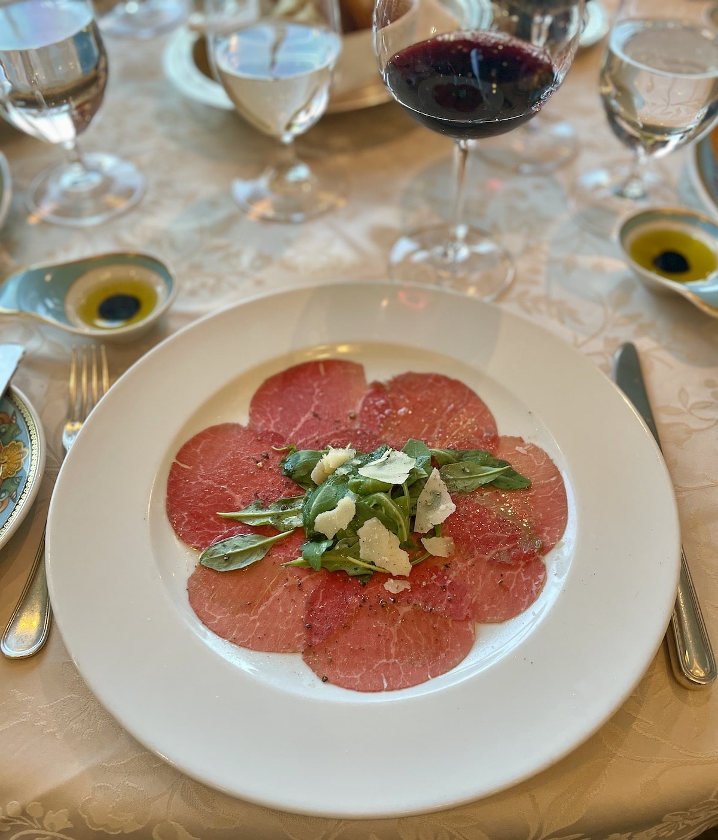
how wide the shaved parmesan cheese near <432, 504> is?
1.9 cm.
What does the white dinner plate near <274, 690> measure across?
29.2 cm.
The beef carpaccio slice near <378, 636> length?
7.6 cm.
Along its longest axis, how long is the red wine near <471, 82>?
9.1 cm.
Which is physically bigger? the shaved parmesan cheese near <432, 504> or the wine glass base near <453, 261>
The wine glass base.
